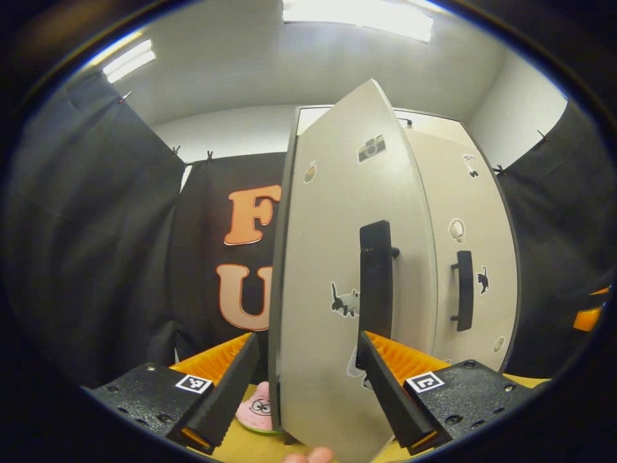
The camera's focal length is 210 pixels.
closer to camera (pixel x=247, y=182 vs pixel x=164, y=134):
Pixel x=247, y=182
distance pixel x=238, y=237 to pixel x=247, y=182:
32.5 cm
pixel x=384, y=362–pixel x=204, y=330 distance:
88.5 cm
farther from viewpoint pixel x=204, y=330 vs pixel x=384, y=362:
Pixel x=204, y=330
measured depth of pixel x=210, y=128:
131.9 cm
depth at pixel x=238, y=237:
85.7 cm
